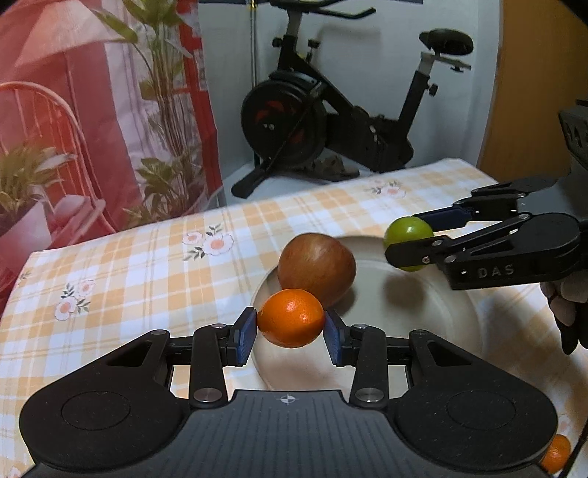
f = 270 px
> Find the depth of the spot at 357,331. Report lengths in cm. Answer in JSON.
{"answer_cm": 10.9}
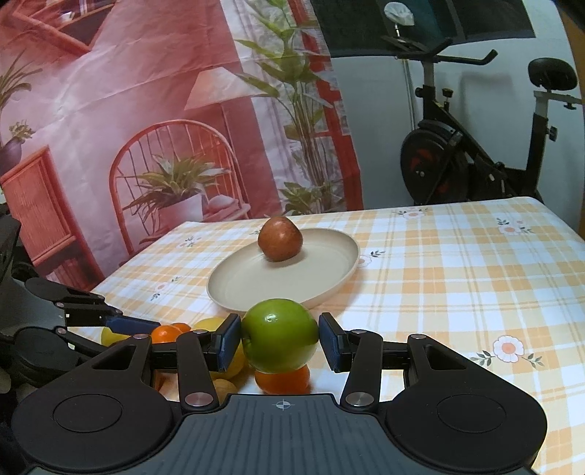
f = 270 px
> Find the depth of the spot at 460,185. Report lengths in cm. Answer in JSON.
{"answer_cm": 102.5}
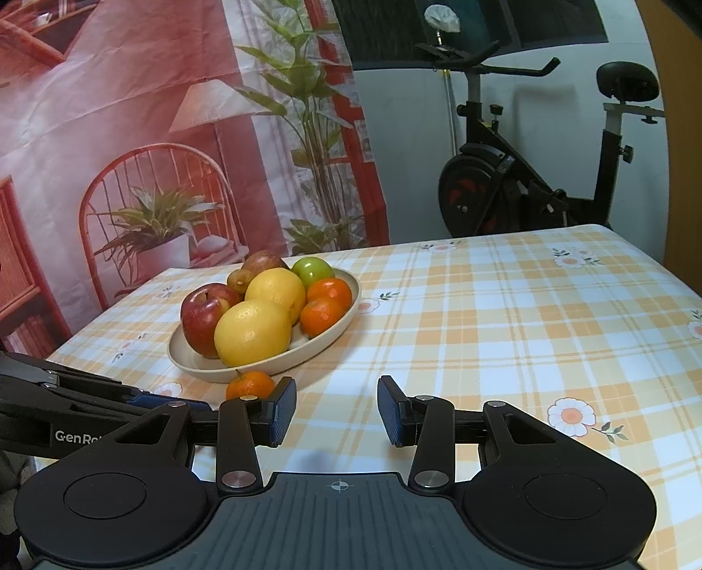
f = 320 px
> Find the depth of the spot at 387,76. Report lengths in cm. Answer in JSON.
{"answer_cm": 122.8}
